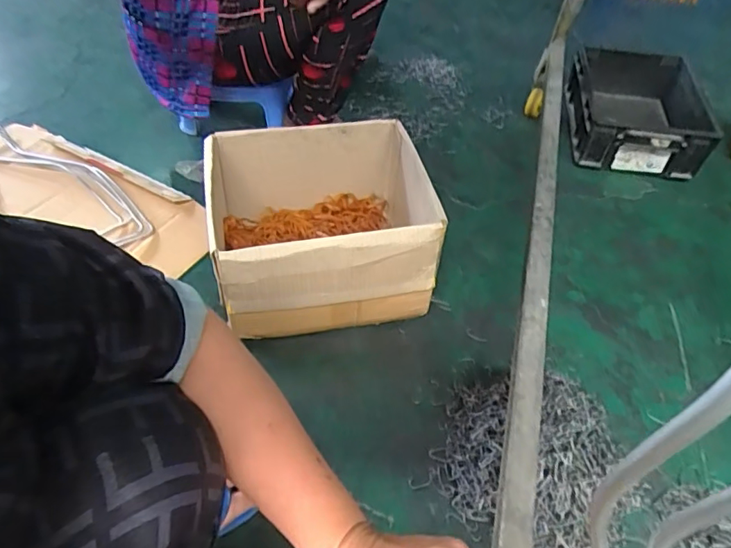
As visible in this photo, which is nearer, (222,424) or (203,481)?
(203,481)

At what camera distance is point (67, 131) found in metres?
1.105

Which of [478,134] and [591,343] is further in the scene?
[478,134]

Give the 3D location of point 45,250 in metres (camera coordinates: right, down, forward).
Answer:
(-0.154, -0.012, 0.246)

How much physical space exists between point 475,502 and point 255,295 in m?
0.382

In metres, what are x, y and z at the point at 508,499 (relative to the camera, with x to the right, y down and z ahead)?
(0.137, 0.217, 0.511)

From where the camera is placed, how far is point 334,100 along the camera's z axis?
3.300 ft

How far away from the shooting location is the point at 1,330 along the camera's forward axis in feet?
0.705

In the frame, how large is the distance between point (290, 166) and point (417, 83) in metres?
0.574

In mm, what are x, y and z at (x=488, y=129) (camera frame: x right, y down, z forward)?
(279, -330, 1208)

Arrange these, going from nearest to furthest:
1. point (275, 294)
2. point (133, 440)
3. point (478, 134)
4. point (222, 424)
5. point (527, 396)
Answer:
point (133, 440) → point (222, 424) → point (527, 396) → point (275, 294) → point (478, 134)

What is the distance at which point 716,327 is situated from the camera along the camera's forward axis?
2.854ft

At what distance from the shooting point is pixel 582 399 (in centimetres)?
64.7

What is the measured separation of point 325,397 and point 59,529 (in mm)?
532

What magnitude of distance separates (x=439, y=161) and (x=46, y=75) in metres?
0.969

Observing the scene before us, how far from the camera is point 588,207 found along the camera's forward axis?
1082 mm

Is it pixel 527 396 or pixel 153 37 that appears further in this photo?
pixel 153 37

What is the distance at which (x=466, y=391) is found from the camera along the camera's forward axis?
2.359ft

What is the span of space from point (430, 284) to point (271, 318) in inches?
9.29

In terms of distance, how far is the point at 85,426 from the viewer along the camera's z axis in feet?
0.861

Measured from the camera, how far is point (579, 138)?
3.747 ft

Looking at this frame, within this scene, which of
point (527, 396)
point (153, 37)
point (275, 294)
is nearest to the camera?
point (527, 396)

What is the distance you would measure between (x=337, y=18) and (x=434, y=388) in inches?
22.88
